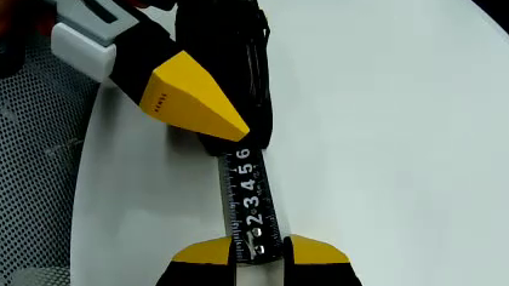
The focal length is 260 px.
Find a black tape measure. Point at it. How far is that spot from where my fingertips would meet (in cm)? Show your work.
Where the fingertips would meet: at (268, 225), depth ≈ 12.5 cm
Black tape measure: at (256, 235), depth ≈ 10.9 cm
Forward = object depth − fingertip depth = 10.9 − 12.5 = -1.6 cm
Right of the fingertips ≈ -0.6 cm
Down from the fingertips ≈ -0.3 cm
Total distance = √(forward² + right² + down²) = √((-1.6)² + (-0.6)² + (-0.3)²) = 1.7 cm
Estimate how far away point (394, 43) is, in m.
0.223
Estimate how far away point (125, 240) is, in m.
0.128
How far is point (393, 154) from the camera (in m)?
0.154
